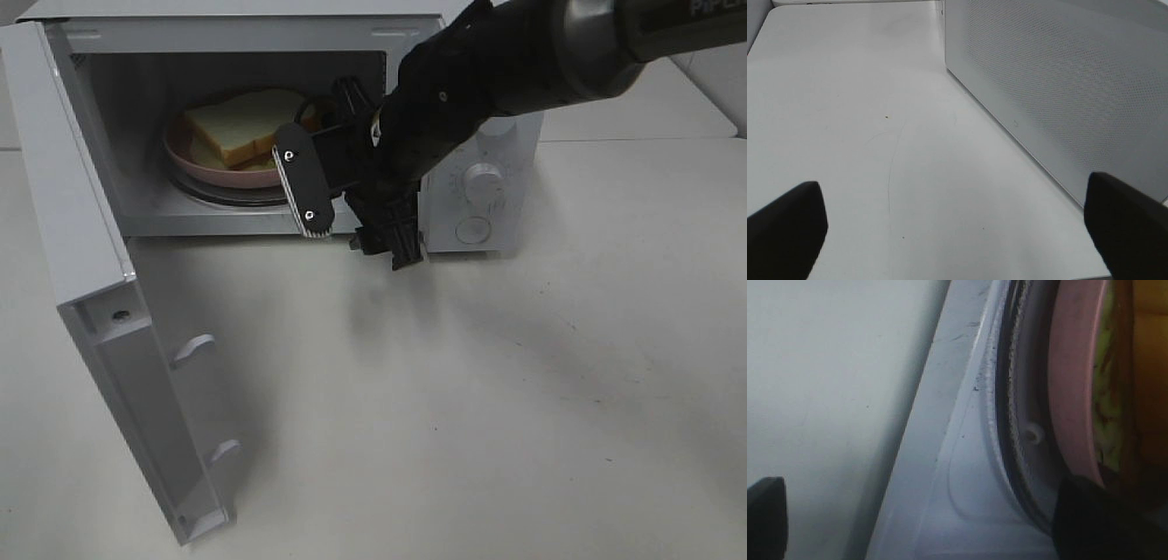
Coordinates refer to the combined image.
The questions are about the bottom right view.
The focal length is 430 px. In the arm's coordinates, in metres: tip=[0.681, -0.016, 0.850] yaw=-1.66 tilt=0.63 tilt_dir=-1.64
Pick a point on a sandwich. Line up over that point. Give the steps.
Sandwich: at (1158, 342)
Spot straight below the gripper: (787, 402)
Offset right in the picture ≈ 0.147 m
Offset up in the picture ≈ 0.025 m
Picture right, in the arm's axes = (cos(yaw), sin(yaw)) = (cos(-1.66), sin(-1.66)) = (-0.089, -0.996)
Picture up, in the arm's axes = (-sin(yaw), cos(yaw)) = (0.996, -0.089)
Move = offset right × picture right + offset up × picture up = 0.147 × (-0.089, -0.996) + 0.025 × (0.996, -0.089) = (0.012, -0.149) m
Goal = tip + move = (0.681, -0.016) + (0.012, -0.149) = (0.693, -0.165) m
Length of the move = √(0.012² + (-0.149)²) = 0.149 m
Lined up to begin with (within 0.02 m)? 0.149 ≥ 0.02, so no
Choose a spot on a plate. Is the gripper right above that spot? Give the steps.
Plate: at (1079, 359)
Spot straight below the gripper: (787, 402)
Offset right in the picture ≈ 0.103 m
Offset up in the picture ≈ 0.021 m
Picture right, in the arm's axes = (cos(yaw), sin(yaw)) = (cos(-1.66), sin(-1.66)) = (-0.089, -0.996)
Picture up, in the arm's axes = (-sin(yaw), cos(yaw)) = (0.996, -0.089)
Move = offset right × picture right + offset up × picture up = 0.103 × (-0.089, -0.996) + 0.021 × (0.996, -0.089) = (0.012, -0.104) m
Goal = tip + move = (0.681, -0.016) + (0.012, -0.104) = (0.693, -0.120) m
Length of the move = √(0.012² + (-0.104)²) = 0.105 m
Lined up (within 0.02 m)? 0.105 ≥ 0.02, so no
